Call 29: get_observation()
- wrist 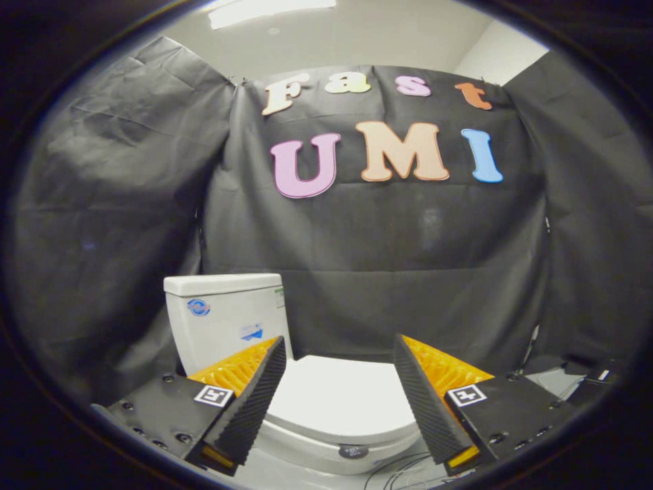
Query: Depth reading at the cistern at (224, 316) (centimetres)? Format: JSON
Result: {"estimate_cm": 44.3}
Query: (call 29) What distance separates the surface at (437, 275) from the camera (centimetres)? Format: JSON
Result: {"estimate_cm": 71.6}
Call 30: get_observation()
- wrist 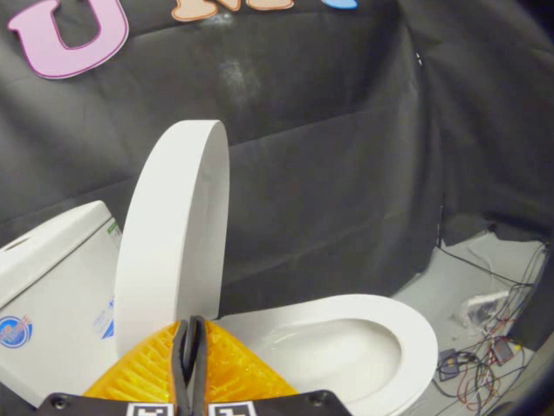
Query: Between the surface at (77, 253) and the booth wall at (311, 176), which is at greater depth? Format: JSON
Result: {"estimate": "booth wall at (311, 176)"}
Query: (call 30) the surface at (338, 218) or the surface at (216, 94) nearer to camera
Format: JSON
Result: {"estimate": "surface at (216, 94)"}
